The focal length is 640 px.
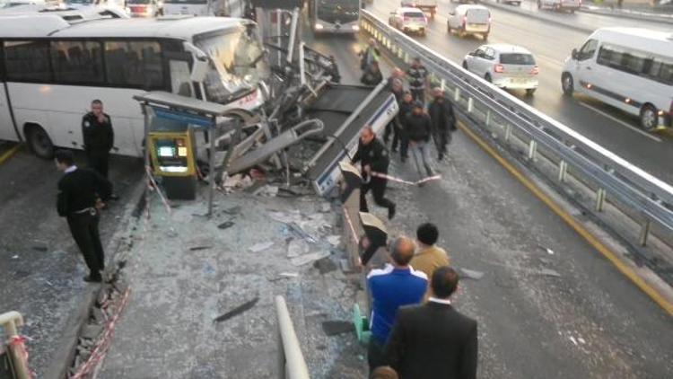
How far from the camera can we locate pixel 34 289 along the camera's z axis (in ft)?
28.5

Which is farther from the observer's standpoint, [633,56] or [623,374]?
[633,56]

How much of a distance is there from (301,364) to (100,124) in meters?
9.09

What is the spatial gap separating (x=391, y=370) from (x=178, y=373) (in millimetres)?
3616

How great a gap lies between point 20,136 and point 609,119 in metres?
16.2

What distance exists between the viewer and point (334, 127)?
13422mm

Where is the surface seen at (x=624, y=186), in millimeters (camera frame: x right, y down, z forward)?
(4537, -50, 10047)

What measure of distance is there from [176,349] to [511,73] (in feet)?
58.9

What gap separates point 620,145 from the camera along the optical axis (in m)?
16.4

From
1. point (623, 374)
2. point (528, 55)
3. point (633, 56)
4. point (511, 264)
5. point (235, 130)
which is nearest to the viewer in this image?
point (623, 374)

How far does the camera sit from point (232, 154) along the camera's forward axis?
11.9 meters

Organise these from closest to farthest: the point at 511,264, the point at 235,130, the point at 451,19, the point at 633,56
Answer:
the point at 511,264
the point at 235,130
the point at 633,56
the point at 451,19

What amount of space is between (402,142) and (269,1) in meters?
7.69

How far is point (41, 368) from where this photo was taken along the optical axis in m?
7.01

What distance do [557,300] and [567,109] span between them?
13.6m

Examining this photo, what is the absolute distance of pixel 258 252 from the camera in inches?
372

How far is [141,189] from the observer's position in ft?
40.1

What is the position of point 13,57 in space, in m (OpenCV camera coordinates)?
(-7.06, -2.88, 13.93)

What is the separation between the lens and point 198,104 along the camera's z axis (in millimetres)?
10539

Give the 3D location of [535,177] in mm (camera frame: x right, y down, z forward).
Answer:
(4094, -250, 13117)

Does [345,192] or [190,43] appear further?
[190,43]

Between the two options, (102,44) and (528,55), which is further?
(528,55)

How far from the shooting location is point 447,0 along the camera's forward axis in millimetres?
64938
